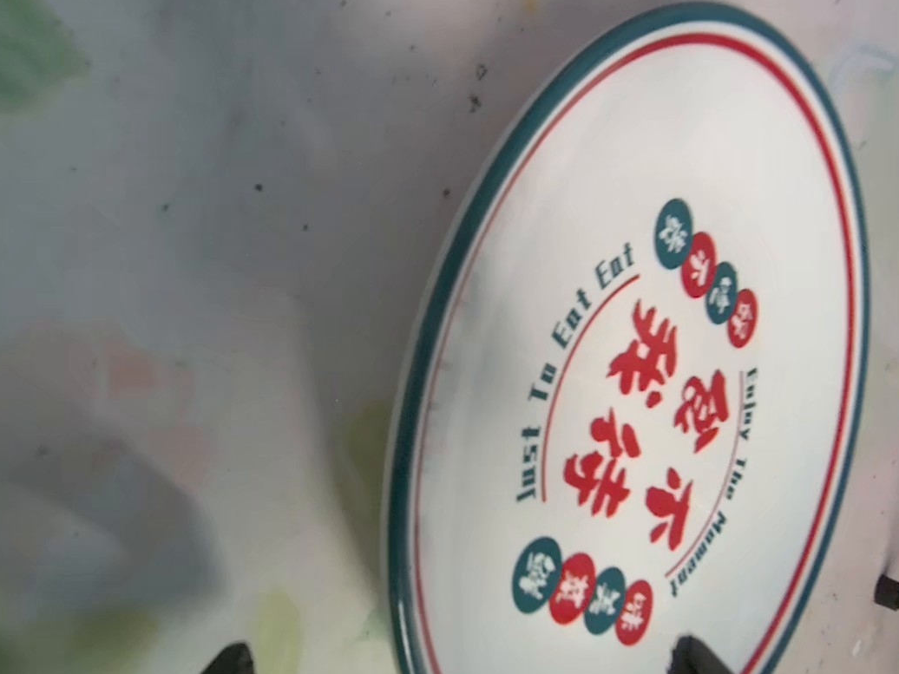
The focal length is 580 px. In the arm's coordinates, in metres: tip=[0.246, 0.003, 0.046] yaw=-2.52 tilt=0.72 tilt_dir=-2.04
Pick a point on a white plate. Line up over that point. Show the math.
White plate: pixel (633, 369)
Spot straight below the gripper: (383, 574)
Error right in the picture ≈ 0.083 m
Error up in the picture ≈ 0.025 m
Picture right, in the arm's axes = (cos(yaw), sin(yaw)) = (cos(-2.52), sin(-2.52)) = (-0.813, -0.582)
Picture up, in the arm's axes = (-sin(yaw), cos(yaw)) = (0.582, -0.813)
Move = error right × picture right + error up × picture up = 0.083 × (-0.813, -0.582) + 0.025 × (0.582, -0.813) = (-0.053, -0.069) m
Goal = tip + move = (0.246, 0.003) + (-0.053, -0.069) = (0.193, -0.066) m
Distance to move = √((-0.053)² + (-0.069)²) = 0.087 m
Lined up already (within 0.02 m)? 0.087 ≥ 0.02, so no
